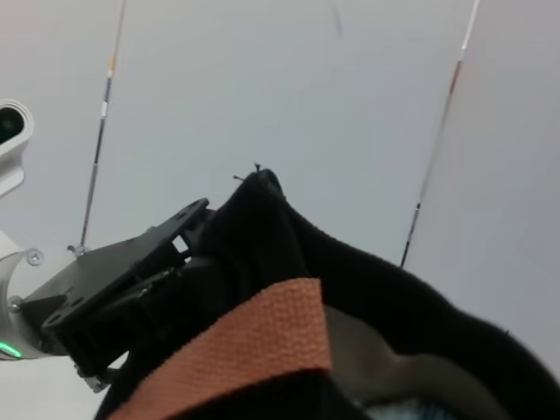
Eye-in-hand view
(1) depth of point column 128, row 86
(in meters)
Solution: 0.796 meters
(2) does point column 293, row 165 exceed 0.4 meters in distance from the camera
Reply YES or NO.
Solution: YES
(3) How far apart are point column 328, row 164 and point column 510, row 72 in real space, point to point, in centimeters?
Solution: 23.6 centimeters
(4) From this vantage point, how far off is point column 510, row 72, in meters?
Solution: 0.857 meters
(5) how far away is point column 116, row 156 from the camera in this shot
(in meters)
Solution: 0.813 meters
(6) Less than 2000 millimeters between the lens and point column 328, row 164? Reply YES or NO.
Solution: YES
